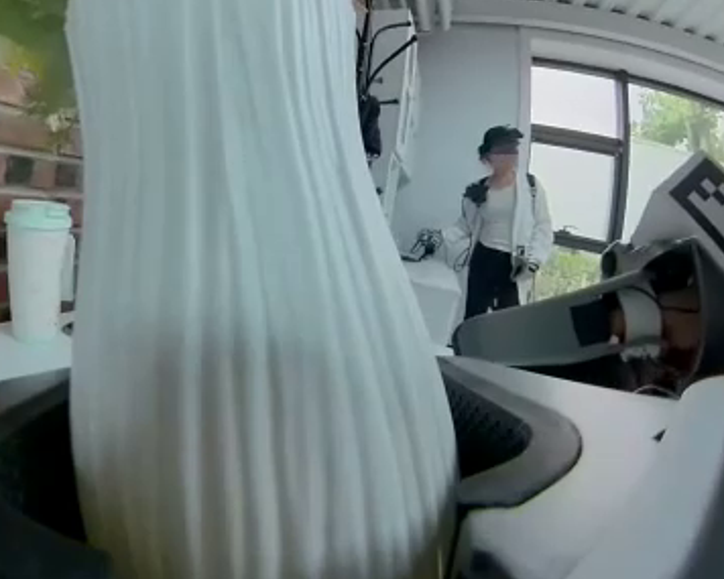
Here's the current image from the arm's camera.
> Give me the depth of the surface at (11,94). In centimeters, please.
About 18 cm.
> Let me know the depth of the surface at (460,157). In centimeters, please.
About 228 cm.
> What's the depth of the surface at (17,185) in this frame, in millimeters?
About 242 mm.
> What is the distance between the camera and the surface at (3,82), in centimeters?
About 16 cm.
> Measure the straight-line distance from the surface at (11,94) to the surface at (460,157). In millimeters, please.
About 2553 mm.
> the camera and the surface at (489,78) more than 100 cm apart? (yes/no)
Yes.
